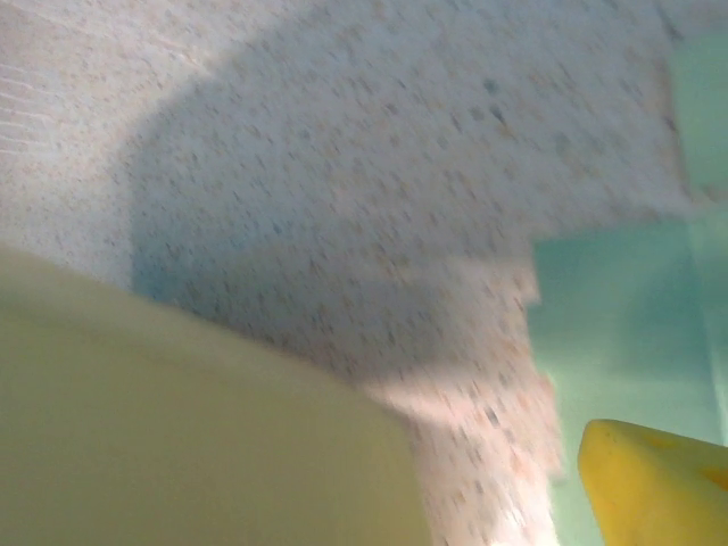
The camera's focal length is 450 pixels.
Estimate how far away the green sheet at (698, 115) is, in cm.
10.7
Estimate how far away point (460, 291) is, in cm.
14.9
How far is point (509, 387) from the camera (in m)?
0.140
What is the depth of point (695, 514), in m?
0.062
